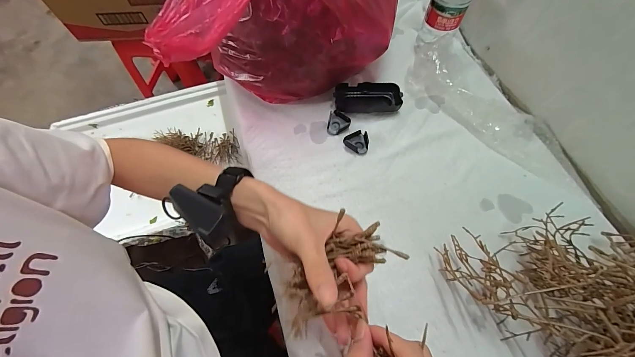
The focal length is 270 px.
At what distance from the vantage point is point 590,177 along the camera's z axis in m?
0.413

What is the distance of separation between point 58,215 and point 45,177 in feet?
0.128

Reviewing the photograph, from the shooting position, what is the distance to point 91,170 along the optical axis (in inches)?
11.64

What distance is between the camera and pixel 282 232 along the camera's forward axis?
24.3cm

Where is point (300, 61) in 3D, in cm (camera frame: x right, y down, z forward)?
(-2.4, -16.7, 38.0)

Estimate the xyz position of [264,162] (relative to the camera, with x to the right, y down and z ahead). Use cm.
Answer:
(-8.2, -2.4, 41.0)

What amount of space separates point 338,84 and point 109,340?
0.457m

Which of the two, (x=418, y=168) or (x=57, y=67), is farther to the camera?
(x=57, y=67)

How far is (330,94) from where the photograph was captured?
468mm

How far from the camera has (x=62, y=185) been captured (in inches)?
10.61

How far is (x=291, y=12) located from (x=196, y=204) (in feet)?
0.924

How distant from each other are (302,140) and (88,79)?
1986 millimetres

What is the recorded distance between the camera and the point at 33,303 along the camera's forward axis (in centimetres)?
23.4

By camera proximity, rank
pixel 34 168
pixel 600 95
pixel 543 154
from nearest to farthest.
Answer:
1. pixel 34 168
2. pixel 600 95
3. pixel 543 154

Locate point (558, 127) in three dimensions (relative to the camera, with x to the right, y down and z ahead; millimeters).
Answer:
(387, -81, 429)

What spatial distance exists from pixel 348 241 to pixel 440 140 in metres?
0.275

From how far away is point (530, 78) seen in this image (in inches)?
17.18

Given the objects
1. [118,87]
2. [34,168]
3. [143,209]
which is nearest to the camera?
[34,168]

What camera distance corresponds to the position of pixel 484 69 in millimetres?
506

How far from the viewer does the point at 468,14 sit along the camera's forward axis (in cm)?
53.4

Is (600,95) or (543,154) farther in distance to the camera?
(543,154)

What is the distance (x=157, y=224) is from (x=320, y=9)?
725mm
